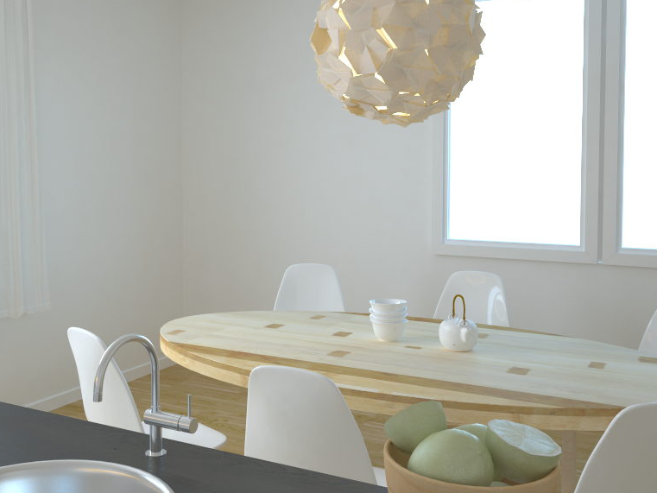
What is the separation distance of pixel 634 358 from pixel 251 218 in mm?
2908

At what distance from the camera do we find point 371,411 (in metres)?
2.44

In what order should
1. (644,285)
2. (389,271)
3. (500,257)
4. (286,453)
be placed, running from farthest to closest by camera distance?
(389,271), (500,257), (644,285), (286,453)

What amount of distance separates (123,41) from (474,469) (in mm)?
4480

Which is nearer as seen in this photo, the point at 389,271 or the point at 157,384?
the point at 157,384

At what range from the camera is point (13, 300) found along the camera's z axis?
4013mm

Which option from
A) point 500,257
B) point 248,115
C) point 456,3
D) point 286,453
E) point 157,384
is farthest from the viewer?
point 248,115

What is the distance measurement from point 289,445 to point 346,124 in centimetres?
304

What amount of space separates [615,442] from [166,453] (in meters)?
1.07

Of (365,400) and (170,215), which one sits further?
(170,215)

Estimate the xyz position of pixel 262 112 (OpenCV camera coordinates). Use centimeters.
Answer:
(-45, -91, 511)

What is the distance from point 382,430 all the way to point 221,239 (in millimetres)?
1850

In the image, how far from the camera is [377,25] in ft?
8.42

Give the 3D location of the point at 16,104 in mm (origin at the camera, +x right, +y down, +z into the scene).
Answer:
(-1669, -756, 3969)

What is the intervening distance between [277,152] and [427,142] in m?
1.05

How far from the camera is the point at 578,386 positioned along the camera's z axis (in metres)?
2.53

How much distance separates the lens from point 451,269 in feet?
15.2

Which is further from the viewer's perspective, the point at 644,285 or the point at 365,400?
the point at 644,285

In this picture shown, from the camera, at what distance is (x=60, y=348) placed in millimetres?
4488

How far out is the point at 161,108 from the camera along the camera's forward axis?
204 inches

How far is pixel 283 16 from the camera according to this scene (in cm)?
497

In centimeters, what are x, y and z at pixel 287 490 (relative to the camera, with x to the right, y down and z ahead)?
(-6, 36, 116)

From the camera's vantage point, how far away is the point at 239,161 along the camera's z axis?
17.1 feet
